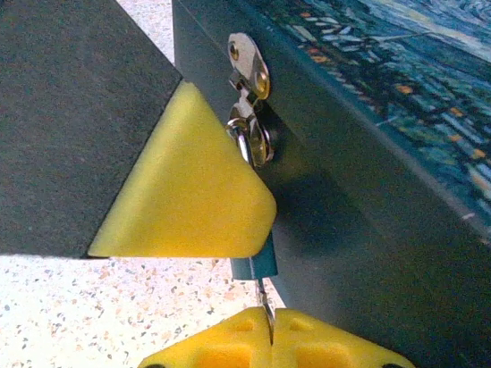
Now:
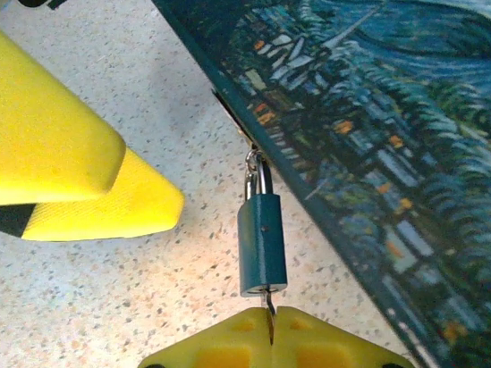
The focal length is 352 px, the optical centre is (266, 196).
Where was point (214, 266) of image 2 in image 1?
out of view
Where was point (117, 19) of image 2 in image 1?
hidden
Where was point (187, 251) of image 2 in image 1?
hidden
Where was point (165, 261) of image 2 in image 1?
hidden
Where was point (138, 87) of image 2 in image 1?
hidden
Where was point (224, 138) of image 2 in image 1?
hidden
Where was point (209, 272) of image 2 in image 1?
out of view
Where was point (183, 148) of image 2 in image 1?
hidden
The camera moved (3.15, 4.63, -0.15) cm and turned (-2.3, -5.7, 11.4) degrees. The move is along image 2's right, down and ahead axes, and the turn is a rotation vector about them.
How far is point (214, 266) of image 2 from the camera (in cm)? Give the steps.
Match in image 1: out of view, so can't triangulate
Depth: about 15.6 cm
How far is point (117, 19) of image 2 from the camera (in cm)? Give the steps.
Match in image 1: hidden, so can't triangulate
Depth: about 31.3 cm
